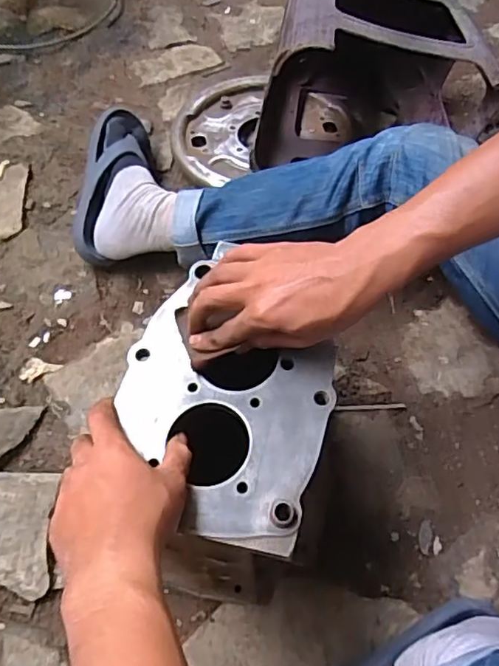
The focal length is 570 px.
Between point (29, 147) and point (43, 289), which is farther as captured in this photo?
point (29, 147)

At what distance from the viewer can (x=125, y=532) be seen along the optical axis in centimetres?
34.7

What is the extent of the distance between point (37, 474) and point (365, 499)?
373mm

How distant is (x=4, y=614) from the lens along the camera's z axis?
641 millimetres

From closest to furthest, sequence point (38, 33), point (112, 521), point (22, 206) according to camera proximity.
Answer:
point (112, 521) → point (22, 206) → point (38, 33)

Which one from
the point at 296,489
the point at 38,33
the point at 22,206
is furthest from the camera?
the point at 38,33

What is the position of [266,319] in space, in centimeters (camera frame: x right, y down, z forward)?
(1.4, -1.3, 41.7)

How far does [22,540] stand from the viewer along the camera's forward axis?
0.650 meters

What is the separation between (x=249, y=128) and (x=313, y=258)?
23.36 inches

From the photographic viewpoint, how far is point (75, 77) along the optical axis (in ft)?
3.396

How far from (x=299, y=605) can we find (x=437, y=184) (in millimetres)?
439

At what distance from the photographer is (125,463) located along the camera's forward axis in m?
0.400

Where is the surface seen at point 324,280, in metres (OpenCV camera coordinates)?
(0.056, -0.041, 0.410)

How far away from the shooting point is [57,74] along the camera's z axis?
1.044 m

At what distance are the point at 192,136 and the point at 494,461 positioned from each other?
2.165 ft

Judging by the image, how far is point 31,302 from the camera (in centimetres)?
80.2

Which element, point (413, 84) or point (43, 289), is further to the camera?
point (413, 84)

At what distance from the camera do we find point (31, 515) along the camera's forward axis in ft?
2.172

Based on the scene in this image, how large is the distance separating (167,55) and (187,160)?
34.2 cm

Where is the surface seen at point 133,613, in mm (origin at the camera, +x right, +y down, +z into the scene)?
(-53, 130, 298)

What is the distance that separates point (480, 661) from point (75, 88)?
3.373ft

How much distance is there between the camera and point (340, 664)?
570mm
